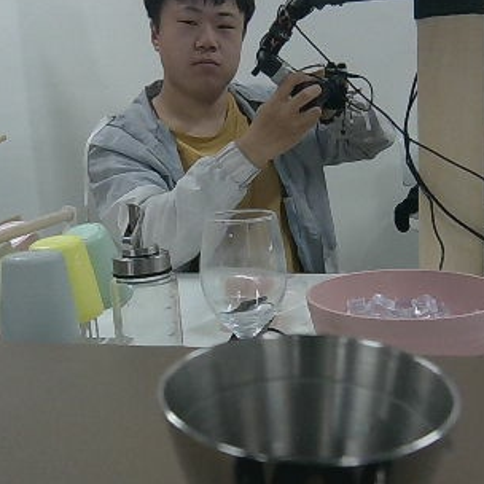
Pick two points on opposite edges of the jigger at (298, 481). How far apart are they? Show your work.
Real size ≈ 5.7 cm
Opposite edges: (188, 481), (427, 481)
Size in pixels = 427 - 188 = 239 px
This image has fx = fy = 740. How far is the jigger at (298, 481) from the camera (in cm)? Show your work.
Depth = focal length · real size / size in pixels = 740 · 5.7 / 239 = 17.6 cm
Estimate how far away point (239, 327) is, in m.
0.636
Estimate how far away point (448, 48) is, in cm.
103.3
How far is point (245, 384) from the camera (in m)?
0.218
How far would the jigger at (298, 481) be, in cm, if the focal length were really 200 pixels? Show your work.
Depth = focal length · real size / size in pixels = 200 · 5.7 / 239 = 4.8 cm
